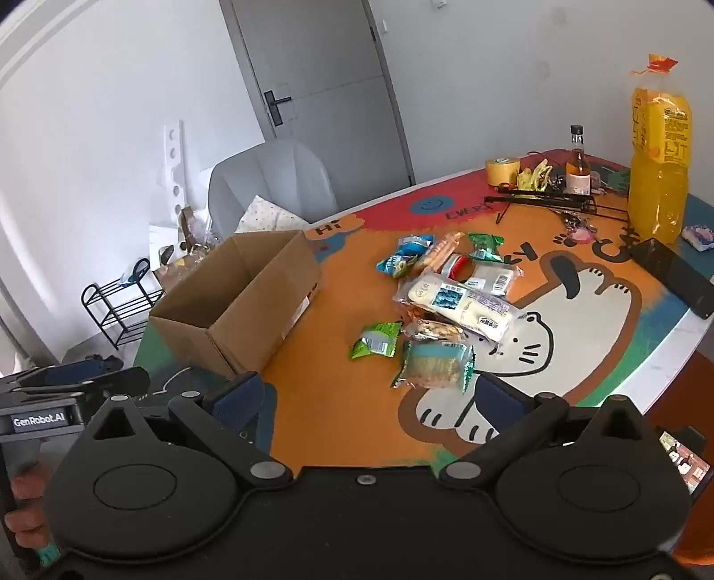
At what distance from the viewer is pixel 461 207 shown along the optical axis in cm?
62.5

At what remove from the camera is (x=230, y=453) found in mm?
59

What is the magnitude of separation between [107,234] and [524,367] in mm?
2451

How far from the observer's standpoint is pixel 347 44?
1666 mm

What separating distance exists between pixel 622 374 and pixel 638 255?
0.711 feet

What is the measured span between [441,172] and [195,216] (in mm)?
1497

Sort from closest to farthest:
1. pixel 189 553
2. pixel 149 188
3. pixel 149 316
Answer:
pixel 189 553 < pixel 149 316 < pixel 149 188

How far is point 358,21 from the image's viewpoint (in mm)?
1595

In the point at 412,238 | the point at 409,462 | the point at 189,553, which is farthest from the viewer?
the point at 412,238

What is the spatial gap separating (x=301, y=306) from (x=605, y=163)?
0.845 m

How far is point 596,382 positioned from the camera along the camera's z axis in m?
0.261

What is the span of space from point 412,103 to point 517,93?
3.126 ft

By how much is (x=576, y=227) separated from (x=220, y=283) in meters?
0.591

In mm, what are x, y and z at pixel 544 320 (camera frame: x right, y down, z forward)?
(204, 30, 345)

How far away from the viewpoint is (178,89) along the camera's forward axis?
4.882 ft

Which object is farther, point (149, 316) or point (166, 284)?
point (166, 284)

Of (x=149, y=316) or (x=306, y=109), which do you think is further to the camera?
(x=306, y=109)

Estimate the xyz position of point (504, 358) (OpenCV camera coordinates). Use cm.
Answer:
(14.2, 6.7, 32.3)

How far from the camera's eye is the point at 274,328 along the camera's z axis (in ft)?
1.324

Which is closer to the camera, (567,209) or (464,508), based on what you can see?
(464,508)

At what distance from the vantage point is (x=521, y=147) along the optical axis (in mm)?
1073

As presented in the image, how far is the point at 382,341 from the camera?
35.7 cm

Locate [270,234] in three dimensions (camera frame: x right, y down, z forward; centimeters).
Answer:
(-14.6, -9.0, 48.4)
